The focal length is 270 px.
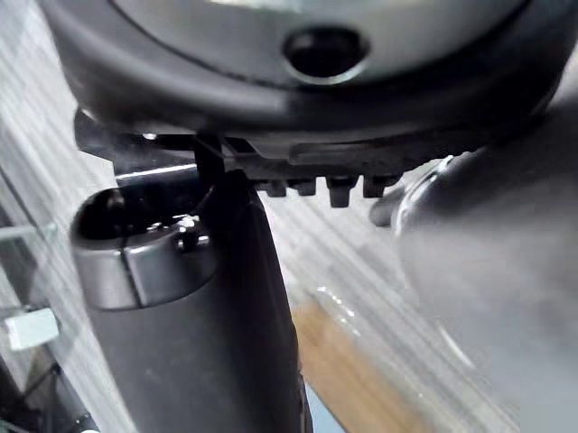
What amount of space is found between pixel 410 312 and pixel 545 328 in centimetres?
69.6

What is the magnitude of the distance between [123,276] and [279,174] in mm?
53

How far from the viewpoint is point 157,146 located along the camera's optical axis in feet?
0.201

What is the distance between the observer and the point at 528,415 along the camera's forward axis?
0.115m

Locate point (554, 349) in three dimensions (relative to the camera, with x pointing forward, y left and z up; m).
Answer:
(0.085, -0.083, -0.041)

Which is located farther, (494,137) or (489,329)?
(489,329)

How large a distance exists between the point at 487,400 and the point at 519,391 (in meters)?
0.807

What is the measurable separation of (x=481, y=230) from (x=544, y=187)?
2.3 centimetres

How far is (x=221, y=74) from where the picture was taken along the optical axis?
0.047 metres

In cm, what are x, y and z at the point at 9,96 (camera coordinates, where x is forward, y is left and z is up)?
(119.4, 128.9, 56.8)

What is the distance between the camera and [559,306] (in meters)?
0.079

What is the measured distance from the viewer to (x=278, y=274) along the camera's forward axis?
77 mm

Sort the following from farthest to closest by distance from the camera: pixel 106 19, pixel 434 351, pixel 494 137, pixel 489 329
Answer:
pixel 434 351 → pixel 489 329 → pixel 494 137 → pixel 106 19

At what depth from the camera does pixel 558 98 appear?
0.074 meters

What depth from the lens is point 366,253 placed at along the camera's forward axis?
0.714m

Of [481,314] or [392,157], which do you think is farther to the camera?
[481,314]

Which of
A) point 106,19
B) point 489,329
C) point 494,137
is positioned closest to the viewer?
point 106,19

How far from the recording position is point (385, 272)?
2.322 ft

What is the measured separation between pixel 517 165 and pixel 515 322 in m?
0.054

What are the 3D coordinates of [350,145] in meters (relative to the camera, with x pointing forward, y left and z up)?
(0.064, -0.013, 0.018)

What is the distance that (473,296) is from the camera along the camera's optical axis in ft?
0.349

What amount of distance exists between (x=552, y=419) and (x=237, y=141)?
0.530 feet

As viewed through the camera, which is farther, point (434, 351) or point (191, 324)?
point (434, 351)
